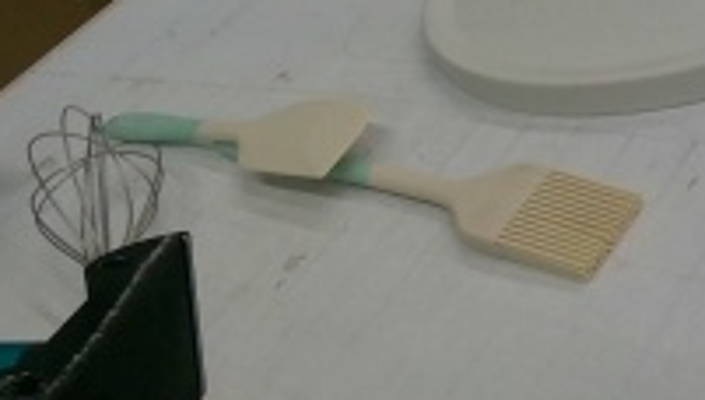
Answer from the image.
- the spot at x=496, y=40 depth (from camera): 28.3 cm.
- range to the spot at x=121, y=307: 8.2 cm.
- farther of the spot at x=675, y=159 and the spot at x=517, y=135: The spot at x=517, y=135.
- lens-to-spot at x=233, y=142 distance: 32.8 cm.
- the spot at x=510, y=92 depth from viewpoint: 26.0 cm.
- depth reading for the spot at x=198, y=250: 29.2 cm.
